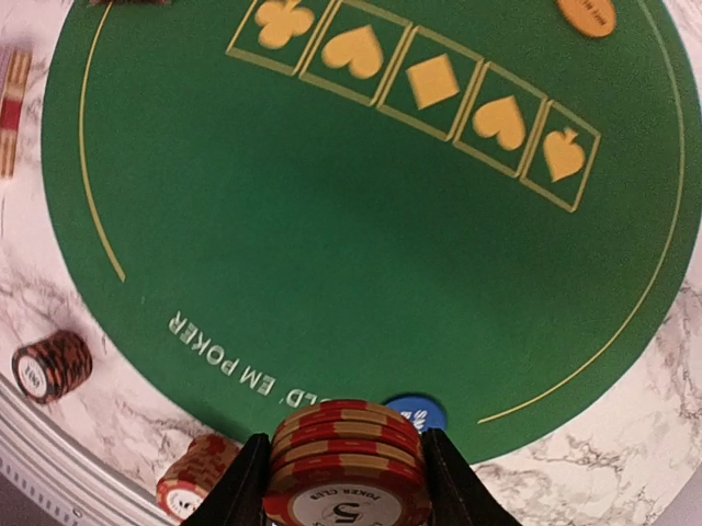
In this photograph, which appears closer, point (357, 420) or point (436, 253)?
point (357, 420)

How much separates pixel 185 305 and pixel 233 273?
0.114 feet

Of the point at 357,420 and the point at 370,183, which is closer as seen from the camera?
the point at 357,420

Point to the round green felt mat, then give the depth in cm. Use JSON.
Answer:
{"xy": [329, 219], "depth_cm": 19.8}

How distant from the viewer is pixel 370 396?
213mm

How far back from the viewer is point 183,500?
16.9 centimetres

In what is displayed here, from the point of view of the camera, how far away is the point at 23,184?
190 mm

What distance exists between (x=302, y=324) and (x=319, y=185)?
0.076 metres

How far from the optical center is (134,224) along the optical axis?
0.195 metres

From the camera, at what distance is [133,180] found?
191 mm

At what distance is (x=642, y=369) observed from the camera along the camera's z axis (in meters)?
0.222

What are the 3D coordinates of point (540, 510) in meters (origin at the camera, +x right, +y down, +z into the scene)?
(0.165, 0.208, 0.237)

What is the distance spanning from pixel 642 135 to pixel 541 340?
0.160 m

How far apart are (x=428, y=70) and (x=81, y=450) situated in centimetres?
35.7

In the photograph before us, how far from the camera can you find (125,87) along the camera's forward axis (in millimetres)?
183

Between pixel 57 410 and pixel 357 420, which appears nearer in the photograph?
pixel 357 420

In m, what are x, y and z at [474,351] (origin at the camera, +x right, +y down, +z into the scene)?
(0.078, 0.054, 0.210)

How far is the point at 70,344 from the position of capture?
0.637 ft
